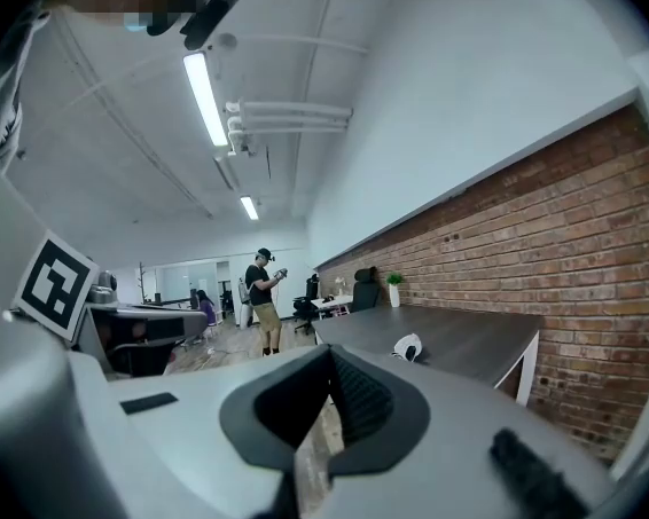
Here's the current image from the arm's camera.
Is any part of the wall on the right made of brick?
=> Yes, the lower part of the right-hand wall is brick.
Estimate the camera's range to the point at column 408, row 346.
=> Roughly 0.5 m.
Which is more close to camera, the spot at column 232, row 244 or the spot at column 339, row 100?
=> The spot at column 339, row 100.
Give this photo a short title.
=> Wide-angle view of an office
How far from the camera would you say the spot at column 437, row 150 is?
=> Roughly 0.8 m.
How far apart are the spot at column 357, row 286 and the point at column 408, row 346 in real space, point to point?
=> Roughly 1.6 m.
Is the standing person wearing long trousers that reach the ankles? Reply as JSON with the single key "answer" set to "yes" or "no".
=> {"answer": "no"}
